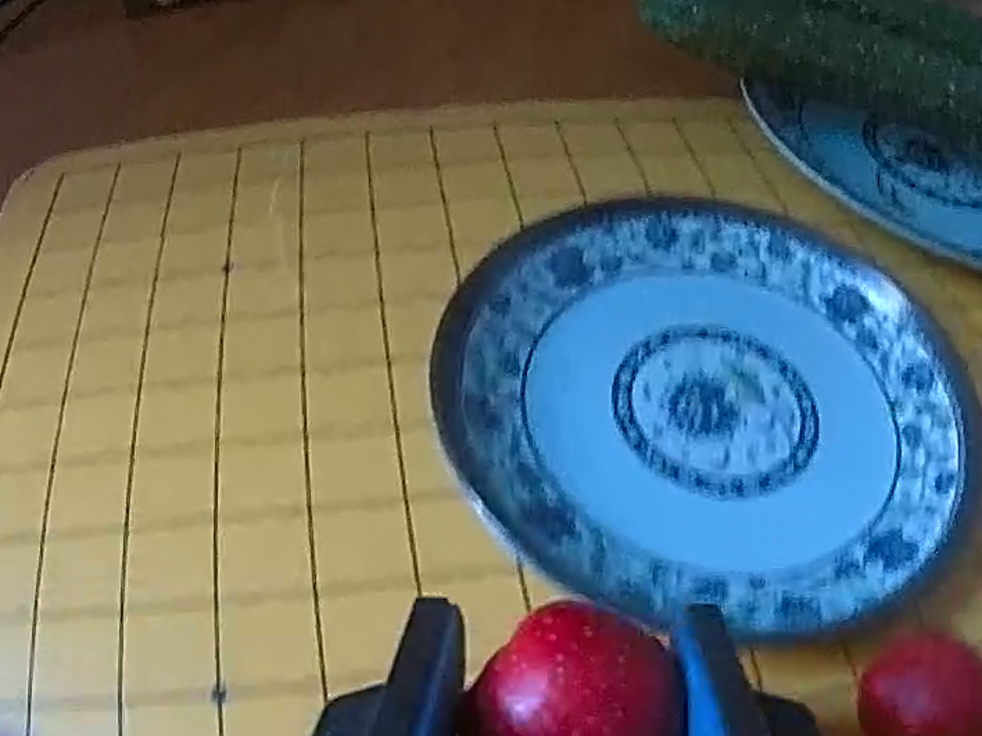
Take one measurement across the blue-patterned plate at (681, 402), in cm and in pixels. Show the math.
Real span ~ 14.5 cm
Edge pixels: (448, 306), (963, 529)
Span in pixels = sqrt((963 - 448)**2 + (529 - 306)**2) = 561 px
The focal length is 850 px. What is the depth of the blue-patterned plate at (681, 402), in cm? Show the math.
Depth = focal length * real span / span in pixels = 850 * 14.5 / 561 = 22.0 cm
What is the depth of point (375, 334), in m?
0.234
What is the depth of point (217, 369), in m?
0.221
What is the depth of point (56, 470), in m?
0.196
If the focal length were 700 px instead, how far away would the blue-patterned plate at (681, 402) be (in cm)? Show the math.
Depth = focal length * real span / span in pixels = 700 * 14.5 / 561 = 18.1 cm
